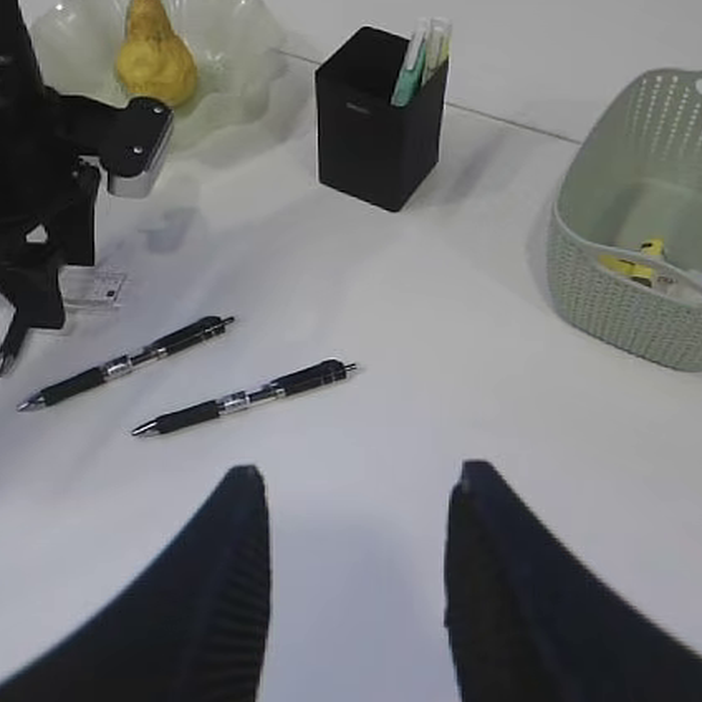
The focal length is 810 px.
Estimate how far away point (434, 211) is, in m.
0.64
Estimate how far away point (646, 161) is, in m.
0.64
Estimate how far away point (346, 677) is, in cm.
41.9
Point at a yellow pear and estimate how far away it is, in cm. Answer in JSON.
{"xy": [154, 62], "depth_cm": 67.1}
